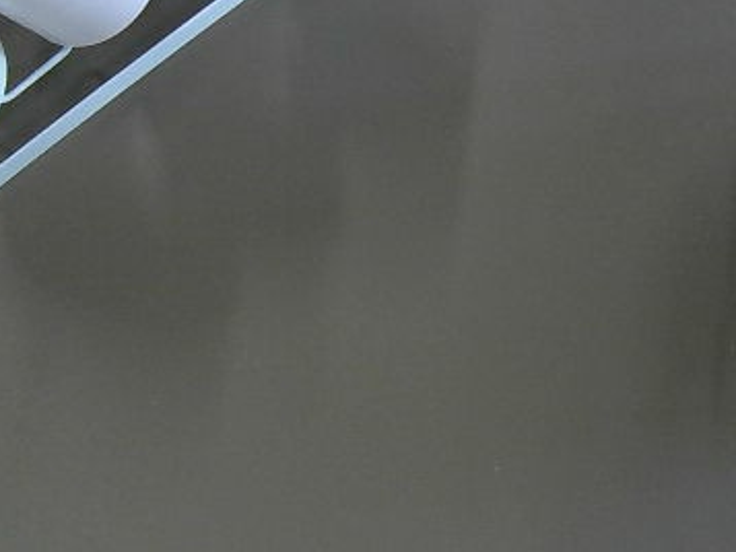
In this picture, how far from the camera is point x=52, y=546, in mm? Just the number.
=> 426
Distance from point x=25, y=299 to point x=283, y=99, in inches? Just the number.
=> 5.9
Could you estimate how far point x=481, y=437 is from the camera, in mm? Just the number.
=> 420
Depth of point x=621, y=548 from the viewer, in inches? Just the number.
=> 16.1
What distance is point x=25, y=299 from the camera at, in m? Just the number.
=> 0.445
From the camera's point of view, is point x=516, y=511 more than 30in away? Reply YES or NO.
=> NO
